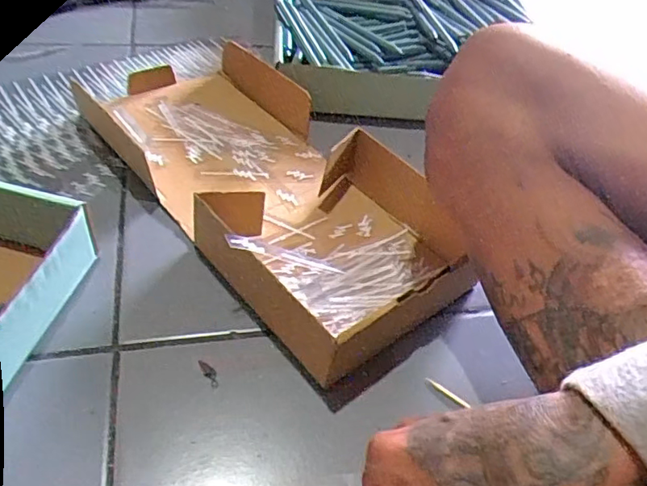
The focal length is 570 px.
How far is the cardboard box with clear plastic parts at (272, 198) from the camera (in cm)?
46.4
